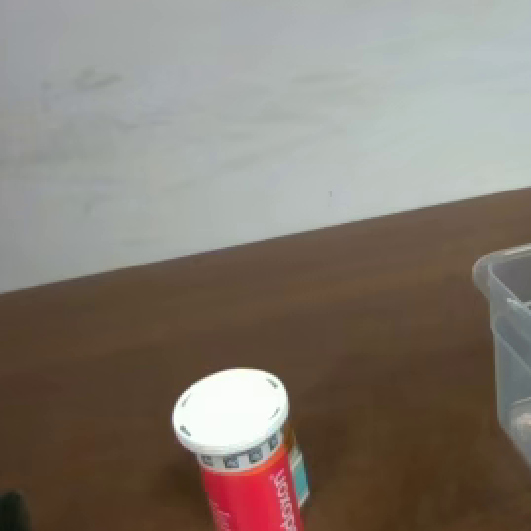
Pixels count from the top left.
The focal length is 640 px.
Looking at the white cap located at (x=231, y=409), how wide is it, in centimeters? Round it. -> 3
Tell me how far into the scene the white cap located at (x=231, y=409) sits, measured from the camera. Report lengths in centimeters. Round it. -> 18
